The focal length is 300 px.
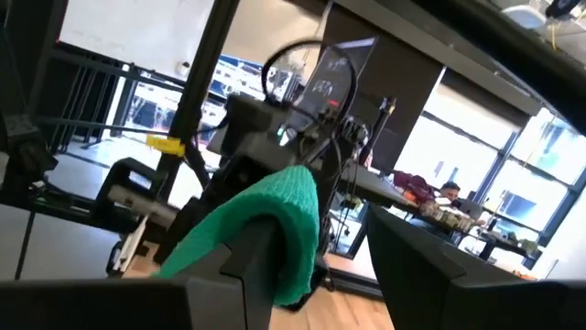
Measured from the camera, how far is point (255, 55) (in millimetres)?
3126

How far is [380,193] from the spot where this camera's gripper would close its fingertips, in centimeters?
110.4

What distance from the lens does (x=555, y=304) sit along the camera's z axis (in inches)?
1.46

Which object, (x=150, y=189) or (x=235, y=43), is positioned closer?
(x=150, y=189)

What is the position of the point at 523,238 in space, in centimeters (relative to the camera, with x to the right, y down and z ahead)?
(216.8, 70.6, 283.0)

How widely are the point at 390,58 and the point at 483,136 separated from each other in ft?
5.229

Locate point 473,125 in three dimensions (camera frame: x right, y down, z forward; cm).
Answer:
(217.5, -50.2, 365.2)

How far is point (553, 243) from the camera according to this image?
13.049ft

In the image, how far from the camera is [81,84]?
222.1 cm

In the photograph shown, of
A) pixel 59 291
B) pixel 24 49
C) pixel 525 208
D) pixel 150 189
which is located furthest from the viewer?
pixel 525 208

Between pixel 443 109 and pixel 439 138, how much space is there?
1.173 feet

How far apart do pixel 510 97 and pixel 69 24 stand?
4.357 meters

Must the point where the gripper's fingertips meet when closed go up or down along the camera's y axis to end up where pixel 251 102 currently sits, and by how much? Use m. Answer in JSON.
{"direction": "up", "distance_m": 0.078}

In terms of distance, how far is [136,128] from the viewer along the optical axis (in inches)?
117.41

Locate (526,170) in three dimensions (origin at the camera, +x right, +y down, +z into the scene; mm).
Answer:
(2960, 58, 3818)

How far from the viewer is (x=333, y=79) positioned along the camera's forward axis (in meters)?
1.246

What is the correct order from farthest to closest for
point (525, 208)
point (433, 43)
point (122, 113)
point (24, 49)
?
point (525, 208)
point (433, 43)
point (122, 113)
point (24, 49)

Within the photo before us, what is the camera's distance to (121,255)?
0.531 metres

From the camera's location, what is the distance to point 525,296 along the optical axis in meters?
0.041

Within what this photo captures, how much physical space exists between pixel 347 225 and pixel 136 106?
2463mm

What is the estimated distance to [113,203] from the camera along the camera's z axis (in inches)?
8.59

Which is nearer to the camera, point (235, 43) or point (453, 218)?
point (453, 218)

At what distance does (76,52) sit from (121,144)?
117.1 cm

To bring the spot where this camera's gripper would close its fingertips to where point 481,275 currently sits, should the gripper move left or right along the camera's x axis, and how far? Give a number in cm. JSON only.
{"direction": "right", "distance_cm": 2.6}

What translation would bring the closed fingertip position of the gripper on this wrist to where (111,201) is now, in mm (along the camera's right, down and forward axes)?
(-149, 8, 108)

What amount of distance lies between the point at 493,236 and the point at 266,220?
3093 mm

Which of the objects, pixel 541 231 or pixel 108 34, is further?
pixel 541 231
